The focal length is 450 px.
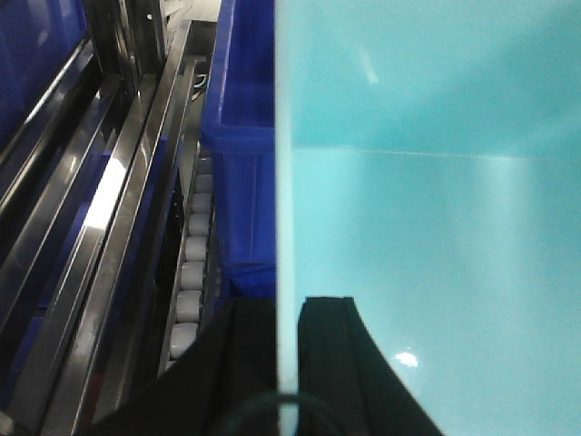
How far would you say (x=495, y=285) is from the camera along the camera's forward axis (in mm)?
211

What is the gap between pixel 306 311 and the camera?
0.338 feet

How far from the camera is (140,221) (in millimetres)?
506

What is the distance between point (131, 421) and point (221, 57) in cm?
41.3

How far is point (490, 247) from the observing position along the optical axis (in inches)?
8.52

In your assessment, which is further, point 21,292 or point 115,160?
point 115,160

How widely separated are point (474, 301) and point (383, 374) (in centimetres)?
14.6

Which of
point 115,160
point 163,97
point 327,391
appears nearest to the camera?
point 327,391

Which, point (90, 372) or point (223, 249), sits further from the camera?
point (223, 249)

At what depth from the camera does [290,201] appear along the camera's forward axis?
0.408ft

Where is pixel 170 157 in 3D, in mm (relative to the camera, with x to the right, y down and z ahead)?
(-158, -55, 647)

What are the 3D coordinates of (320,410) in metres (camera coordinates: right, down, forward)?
(0.007, 0.037, 0.076)

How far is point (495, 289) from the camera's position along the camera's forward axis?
0.691 feet

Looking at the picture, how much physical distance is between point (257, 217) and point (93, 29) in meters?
0.50

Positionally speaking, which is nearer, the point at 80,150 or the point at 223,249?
the point at 223,249

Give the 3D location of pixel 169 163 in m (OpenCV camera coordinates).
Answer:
(-0.156, -0.046, 0.634)

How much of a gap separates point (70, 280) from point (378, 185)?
0.34 metres

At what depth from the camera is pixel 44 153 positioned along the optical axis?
586mm

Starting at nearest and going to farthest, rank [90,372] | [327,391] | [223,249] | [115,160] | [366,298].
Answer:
[327,391], [366,298], [90,372], [223,249], [115,160]

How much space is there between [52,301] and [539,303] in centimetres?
39.6

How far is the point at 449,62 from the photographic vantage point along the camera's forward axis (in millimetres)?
230

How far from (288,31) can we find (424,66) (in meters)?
0.10

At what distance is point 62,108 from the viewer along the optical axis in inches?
25.82
